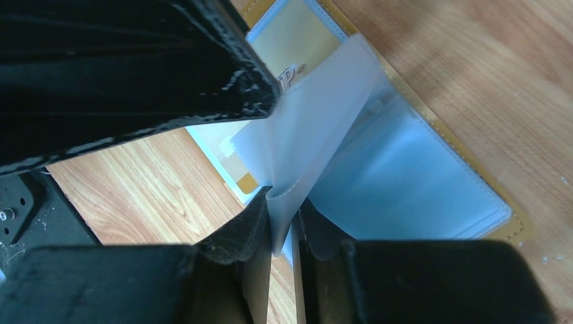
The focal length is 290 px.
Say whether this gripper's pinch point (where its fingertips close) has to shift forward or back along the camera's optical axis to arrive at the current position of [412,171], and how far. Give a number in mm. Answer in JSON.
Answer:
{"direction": "back", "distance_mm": 26}

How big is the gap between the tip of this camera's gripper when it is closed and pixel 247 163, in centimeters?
2.1

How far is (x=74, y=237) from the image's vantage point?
0.225 meters

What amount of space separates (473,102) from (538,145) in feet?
0.095

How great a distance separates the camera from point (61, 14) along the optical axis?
2.02 inches

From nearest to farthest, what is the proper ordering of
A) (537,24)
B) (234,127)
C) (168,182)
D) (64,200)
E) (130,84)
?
(130,84) < (537,24) < (234,127) < (168,182) < (64,200)

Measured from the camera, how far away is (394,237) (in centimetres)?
12.9

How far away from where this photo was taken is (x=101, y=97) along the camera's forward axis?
0.065 m

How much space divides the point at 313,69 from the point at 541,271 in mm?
129

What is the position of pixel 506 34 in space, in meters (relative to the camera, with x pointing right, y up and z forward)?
(0.087, 0.049, 0.112)

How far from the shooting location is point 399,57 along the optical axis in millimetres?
127

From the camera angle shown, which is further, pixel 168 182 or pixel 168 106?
pixel 168 182

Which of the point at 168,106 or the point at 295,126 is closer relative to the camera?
the point at 168,106

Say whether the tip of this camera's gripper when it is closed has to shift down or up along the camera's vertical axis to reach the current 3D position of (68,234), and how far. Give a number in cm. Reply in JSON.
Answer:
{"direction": "down", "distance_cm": 4.1}

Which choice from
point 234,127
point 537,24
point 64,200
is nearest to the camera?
point 537,24

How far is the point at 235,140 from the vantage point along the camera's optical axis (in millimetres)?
153

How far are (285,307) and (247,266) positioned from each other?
12.8 centimetres

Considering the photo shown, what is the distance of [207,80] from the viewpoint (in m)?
0.074

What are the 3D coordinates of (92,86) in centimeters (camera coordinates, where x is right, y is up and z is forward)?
(-4.1, 1.6, 6.2)

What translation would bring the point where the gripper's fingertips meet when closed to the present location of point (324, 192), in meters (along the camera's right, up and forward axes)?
(0.026, 0.003, -0.011)

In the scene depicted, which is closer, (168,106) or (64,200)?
(168,106)

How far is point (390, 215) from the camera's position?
5.07 inches

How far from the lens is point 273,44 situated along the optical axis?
0.141 meters

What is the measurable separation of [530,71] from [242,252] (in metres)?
0.127

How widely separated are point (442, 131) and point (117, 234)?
0.218m

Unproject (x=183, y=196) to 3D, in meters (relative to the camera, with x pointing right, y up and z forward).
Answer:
(-0.063, -0.023, 0.183)

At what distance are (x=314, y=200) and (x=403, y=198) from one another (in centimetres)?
4.0
